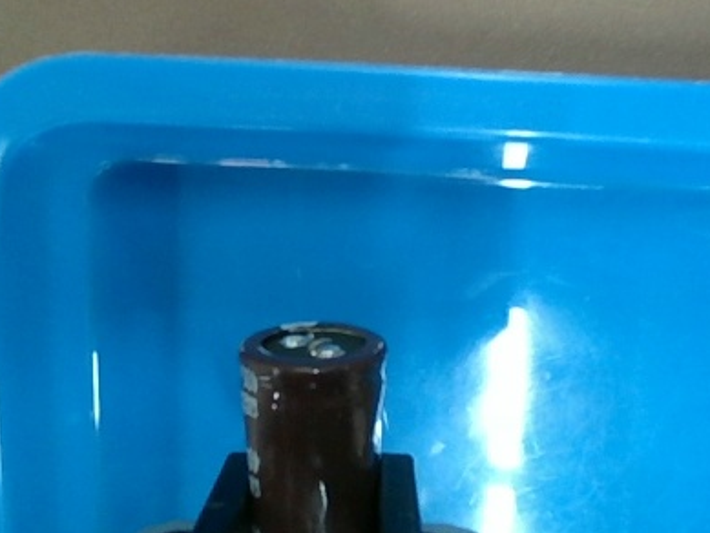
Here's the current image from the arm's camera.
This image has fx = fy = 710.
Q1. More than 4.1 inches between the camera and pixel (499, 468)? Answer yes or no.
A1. yes

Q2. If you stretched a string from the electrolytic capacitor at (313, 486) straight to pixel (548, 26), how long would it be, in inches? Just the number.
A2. 4.7

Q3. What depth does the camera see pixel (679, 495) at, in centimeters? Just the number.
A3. 19.3

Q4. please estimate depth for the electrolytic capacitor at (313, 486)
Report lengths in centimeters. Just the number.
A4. 13.5

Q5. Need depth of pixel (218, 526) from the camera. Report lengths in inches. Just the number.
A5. 5.1

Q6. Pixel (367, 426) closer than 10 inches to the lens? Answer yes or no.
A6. yes

